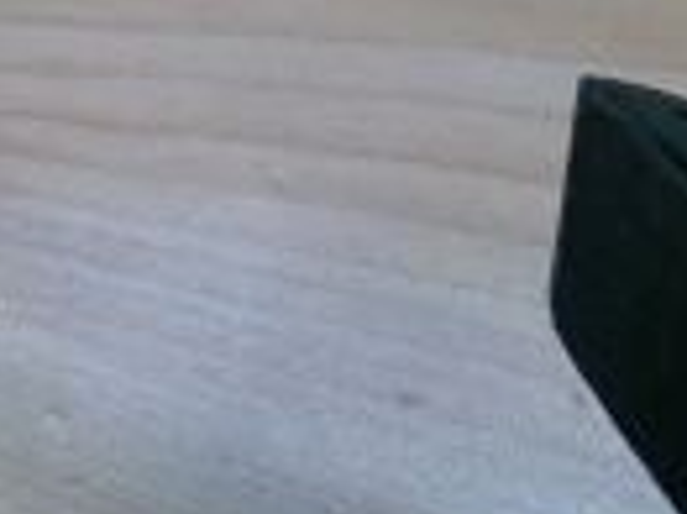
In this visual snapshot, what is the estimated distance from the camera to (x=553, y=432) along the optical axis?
14.2 cm

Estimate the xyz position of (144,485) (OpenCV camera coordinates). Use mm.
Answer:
(-24, 26, 135)

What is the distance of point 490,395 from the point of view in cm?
14.4

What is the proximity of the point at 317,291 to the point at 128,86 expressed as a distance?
0.043 m

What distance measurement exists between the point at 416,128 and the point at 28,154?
5.5 cm

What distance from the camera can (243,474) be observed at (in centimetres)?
13.6

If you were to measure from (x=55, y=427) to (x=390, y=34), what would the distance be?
0.077 meters

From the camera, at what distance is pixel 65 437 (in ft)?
0.448

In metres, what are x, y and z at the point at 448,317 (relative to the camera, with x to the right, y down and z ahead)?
(0.013, 0.007, 0.149)

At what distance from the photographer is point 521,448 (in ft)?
0.462

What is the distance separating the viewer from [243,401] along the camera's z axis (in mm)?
141

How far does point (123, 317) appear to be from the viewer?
5.72 inches

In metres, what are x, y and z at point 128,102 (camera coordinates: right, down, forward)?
(-0.031, -0.022, 0.163)

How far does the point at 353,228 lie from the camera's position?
154 millimetres

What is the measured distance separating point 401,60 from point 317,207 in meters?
0.029

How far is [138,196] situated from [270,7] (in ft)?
0.130

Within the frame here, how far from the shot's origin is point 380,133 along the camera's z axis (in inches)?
6.42
